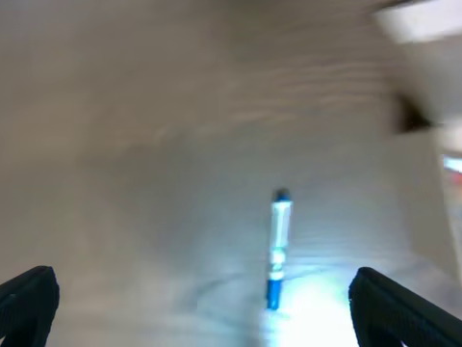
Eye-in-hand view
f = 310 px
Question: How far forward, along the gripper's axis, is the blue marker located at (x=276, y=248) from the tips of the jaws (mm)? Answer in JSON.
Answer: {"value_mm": 232}

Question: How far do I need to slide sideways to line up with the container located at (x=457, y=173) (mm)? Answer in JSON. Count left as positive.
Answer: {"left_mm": -279}

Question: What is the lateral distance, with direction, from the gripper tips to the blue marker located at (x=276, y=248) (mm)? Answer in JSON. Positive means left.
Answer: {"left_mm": -94}

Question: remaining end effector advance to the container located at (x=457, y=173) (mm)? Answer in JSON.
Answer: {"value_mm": 230}

